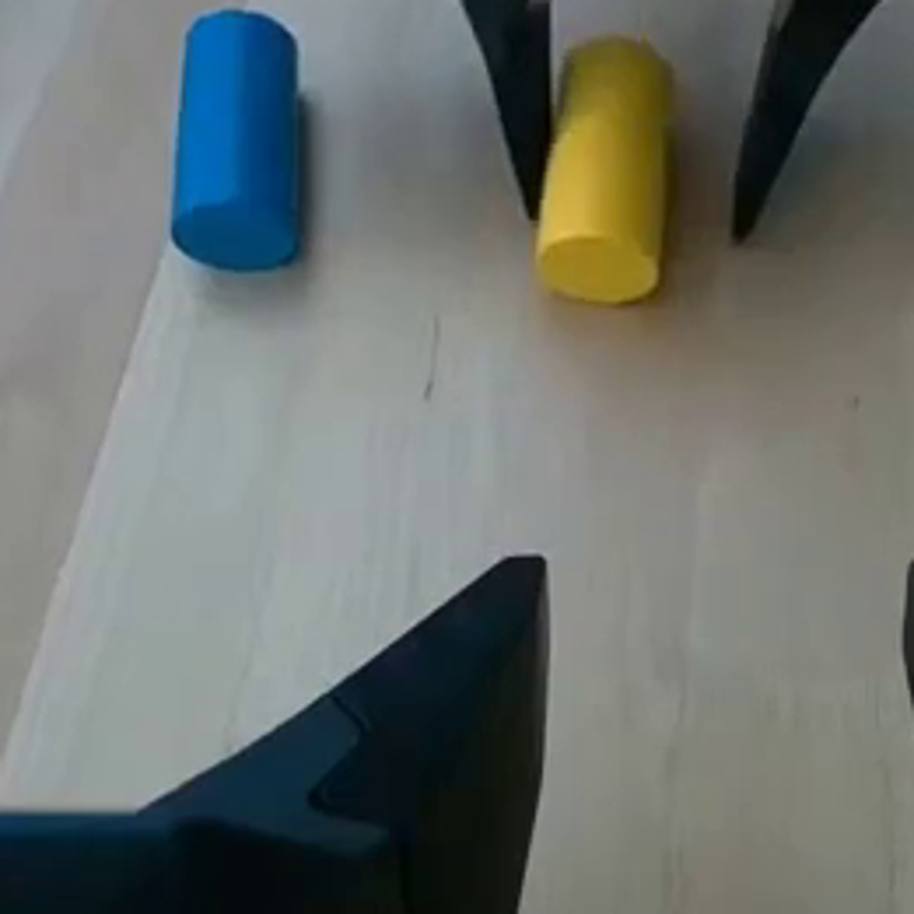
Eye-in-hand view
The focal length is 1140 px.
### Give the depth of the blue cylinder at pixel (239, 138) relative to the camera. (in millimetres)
roughly 270 millimetres

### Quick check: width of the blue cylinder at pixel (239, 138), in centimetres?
roughly 2.9 centimetres

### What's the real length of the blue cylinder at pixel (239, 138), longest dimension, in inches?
roughly 2.6 inches

